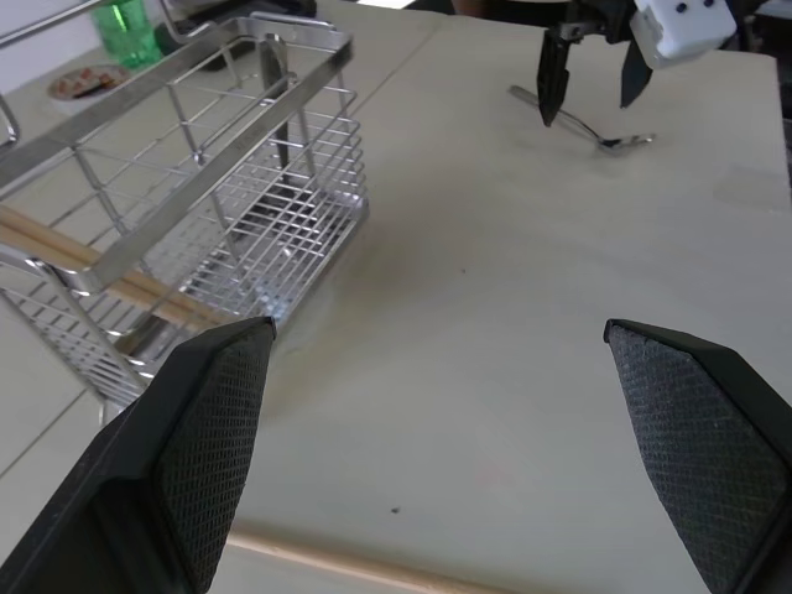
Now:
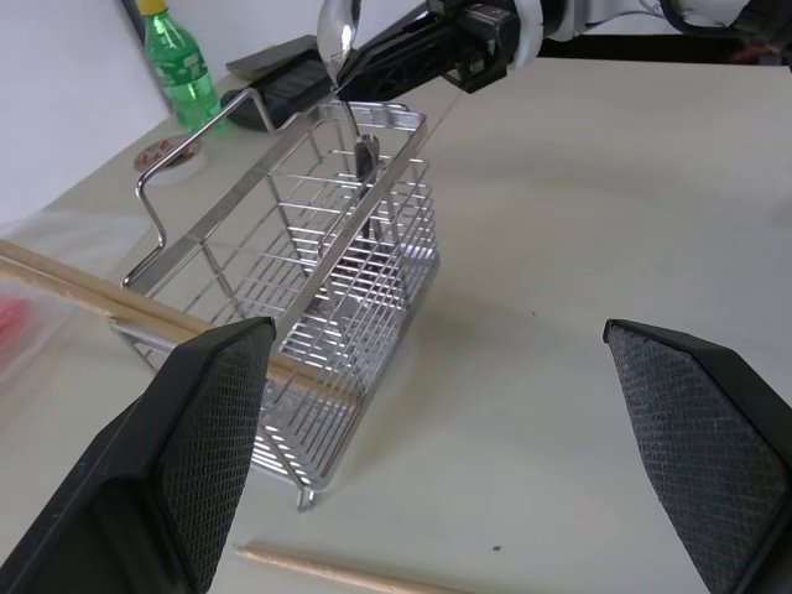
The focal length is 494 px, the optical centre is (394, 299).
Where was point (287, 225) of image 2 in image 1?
[195, 150]
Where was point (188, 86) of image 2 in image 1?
[114, 8]
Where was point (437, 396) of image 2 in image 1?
[351, 349]
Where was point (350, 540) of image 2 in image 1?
hidden
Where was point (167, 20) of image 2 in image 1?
out of view
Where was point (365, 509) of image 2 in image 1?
[258, 465]
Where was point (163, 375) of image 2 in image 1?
on the gripper
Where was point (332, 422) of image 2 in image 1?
hidden
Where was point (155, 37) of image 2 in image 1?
out of view
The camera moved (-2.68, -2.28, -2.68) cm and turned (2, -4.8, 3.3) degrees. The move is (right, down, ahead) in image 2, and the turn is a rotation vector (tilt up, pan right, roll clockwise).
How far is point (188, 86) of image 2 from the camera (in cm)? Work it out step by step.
Match in image 1: (114, 8)
Lens distortion: small
With the camera's turn undone = (114, 8) rotated by (-2, 4.8, -3.3) degrees = (156, 57)
Parallax in x = 156 - 188 = -32 px
Pixels from centre = 156 - 394 = -238 px
Depth = (focal length * move right - pixels from centre * move ahead) / parallax = (494 * (-2.68) - (-238) * (-2.68)) / (-32) = (-1323.92 - 637.84) / (-32) = -1961.76 / (-32) = 61.3 cm
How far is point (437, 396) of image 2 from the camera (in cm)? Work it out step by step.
Match in image 1: (351, 349)
Lens distortion: small
With the camera's turn undone = (351, 349) rotated by (-2, 4.8, -3.3) degrees = (396, 367)
Parallax in x = 396 - 437 = -41 px
Pixels from centre = 396 - 394 = 2 px
Depth = (focal length * move right - pixels from centre * move ahead) / parallax = (494 * (-2.68) - 2 * (-2.68)) / (-41) = (-1323.92 - (-5.36)) / (-41) = -1318.56 / (-41) = 32.2 cm
